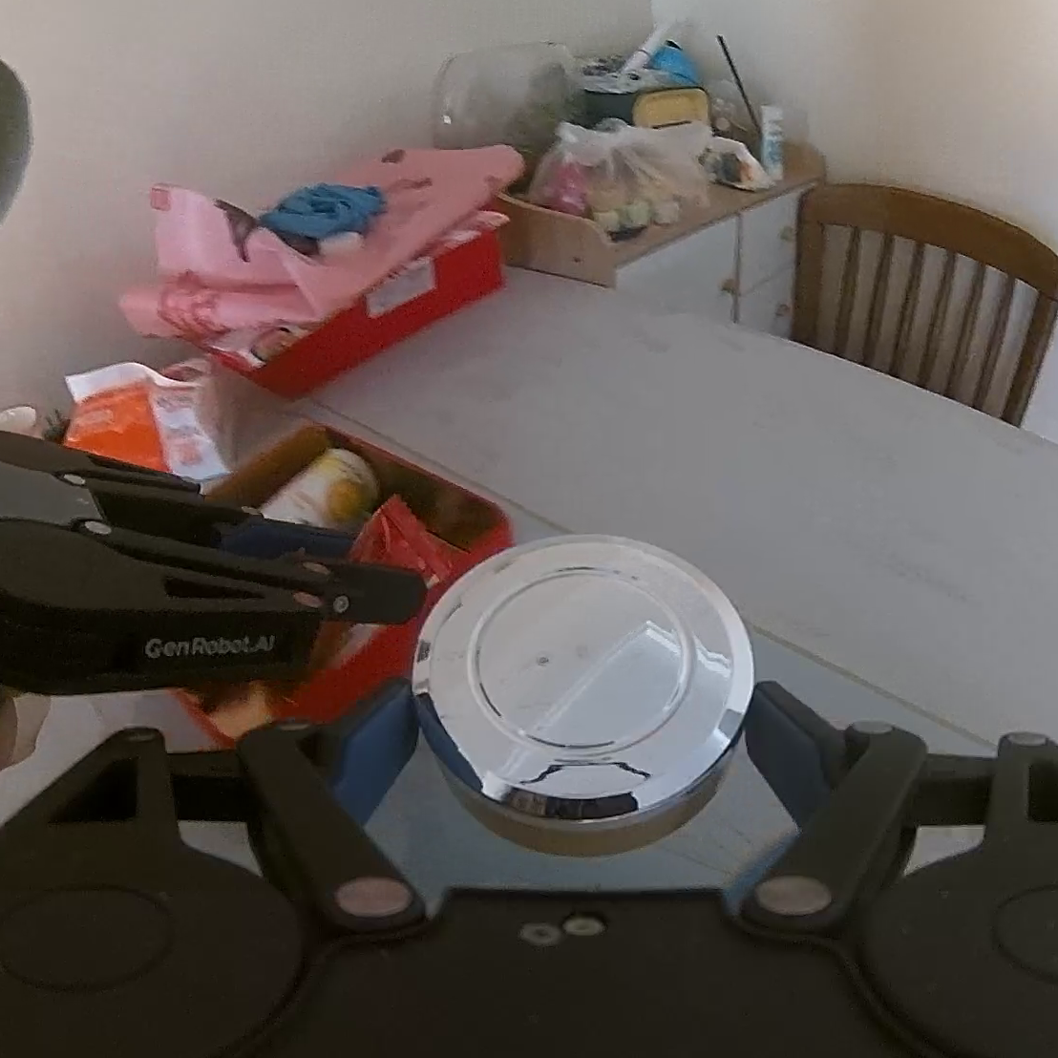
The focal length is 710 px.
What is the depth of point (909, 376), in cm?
112.2
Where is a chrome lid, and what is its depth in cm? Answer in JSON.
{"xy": [587, 668], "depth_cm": 13.9}
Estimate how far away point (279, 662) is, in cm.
15.0
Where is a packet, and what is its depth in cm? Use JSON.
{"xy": [401, 544], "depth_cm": 23.3}
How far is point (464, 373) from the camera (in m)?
0.61
